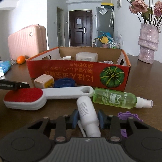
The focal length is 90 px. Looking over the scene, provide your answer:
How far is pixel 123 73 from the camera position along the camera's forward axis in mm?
195

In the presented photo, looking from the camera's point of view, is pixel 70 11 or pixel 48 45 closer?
pixel 48 45

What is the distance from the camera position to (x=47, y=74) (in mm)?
251

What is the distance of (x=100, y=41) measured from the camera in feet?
8.576

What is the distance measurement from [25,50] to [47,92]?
1.732 ft

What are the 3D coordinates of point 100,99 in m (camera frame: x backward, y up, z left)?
(-0.175, -0.036, -0.037)

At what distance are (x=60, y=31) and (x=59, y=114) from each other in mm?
4208

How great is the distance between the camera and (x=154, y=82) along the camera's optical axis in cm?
25.2

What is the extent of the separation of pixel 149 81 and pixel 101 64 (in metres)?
0.203

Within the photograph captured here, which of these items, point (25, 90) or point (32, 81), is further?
point (32, 81)

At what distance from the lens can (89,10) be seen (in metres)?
3.595

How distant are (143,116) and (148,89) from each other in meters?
0.119

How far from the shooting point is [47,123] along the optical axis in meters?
0.077

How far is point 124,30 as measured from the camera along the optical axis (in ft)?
4.911

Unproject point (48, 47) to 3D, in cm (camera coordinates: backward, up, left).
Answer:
(-264.8, 105.7, 103.3)

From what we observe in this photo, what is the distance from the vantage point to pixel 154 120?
13.1 centimetres

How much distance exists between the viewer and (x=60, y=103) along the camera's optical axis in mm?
195

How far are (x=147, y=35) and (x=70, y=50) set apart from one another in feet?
1.432

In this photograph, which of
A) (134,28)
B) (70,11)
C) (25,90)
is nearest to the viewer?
(25,90)

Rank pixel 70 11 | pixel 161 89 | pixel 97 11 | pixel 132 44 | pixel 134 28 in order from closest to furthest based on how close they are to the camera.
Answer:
pixel 161 89
pixel 134 28
pixel 132 44
pixel 97 11
pixel 70 11

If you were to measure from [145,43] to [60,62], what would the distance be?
18.72 inches

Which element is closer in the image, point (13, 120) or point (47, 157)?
point (47, 157)

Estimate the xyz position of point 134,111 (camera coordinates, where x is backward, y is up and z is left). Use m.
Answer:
(-0.158, -0.062, -0.110)
